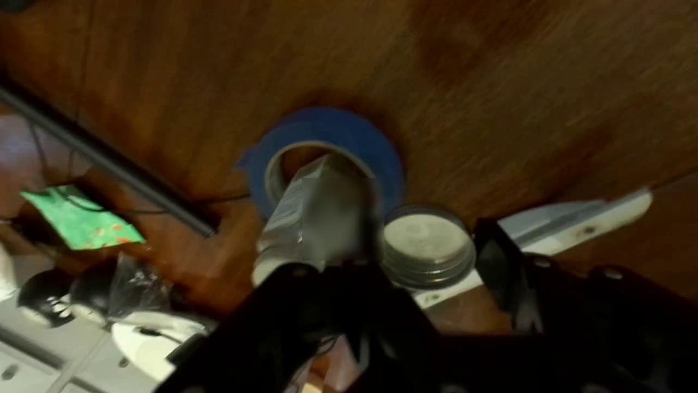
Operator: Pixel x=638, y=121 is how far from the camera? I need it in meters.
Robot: about 0.225 meters
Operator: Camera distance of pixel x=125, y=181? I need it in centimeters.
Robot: about 32.1 centimeters
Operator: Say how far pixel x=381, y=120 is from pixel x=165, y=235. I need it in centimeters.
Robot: about 26.8 centimeters
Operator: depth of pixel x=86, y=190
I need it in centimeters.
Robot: about 38.6 centimeters
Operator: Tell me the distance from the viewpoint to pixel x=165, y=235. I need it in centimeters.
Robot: about 40.6 centimeters
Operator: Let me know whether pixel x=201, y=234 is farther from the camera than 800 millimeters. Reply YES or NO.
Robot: NO
